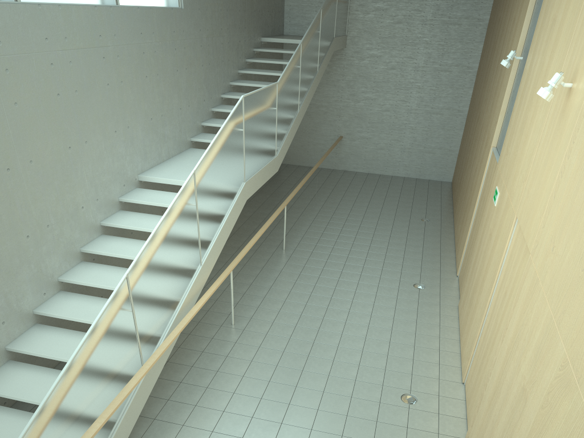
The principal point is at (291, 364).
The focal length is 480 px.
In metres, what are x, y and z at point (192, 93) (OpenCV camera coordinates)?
(-1.61, -4.36, 7.82)

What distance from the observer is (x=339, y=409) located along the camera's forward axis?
5.31 meters

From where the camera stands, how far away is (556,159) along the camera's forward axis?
3.57 m

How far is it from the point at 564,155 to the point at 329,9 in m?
8.19

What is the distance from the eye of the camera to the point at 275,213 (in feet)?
25.6

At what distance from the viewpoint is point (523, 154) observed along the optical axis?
4737 mm

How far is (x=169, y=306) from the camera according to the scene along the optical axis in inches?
193

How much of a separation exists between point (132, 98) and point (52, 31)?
152cm

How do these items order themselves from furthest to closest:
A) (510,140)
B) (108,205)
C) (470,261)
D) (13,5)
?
(470,261), (108,205), (510,140), (13,5)

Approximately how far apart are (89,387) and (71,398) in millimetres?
219

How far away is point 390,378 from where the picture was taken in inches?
228

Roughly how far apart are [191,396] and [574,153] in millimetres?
4092

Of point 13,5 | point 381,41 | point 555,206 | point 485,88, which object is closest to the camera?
point 555,206

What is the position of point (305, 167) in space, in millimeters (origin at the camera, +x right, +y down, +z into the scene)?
(369, -5402, 13350)

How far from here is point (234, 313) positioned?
6884 mm

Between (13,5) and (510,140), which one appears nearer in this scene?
(13,5)

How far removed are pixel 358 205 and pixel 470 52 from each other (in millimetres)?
4442

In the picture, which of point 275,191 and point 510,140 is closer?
point 510,140

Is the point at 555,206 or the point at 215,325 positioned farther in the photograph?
the point at 215,325

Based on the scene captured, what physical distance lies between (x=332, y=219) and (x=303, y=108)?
2.22 meters

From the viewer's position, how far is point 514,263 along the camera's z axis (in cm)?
440

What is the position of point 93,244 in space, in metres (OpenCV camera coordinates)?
(-2.41, -1.45, 5.89)

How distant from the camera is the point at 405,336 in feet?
21.6
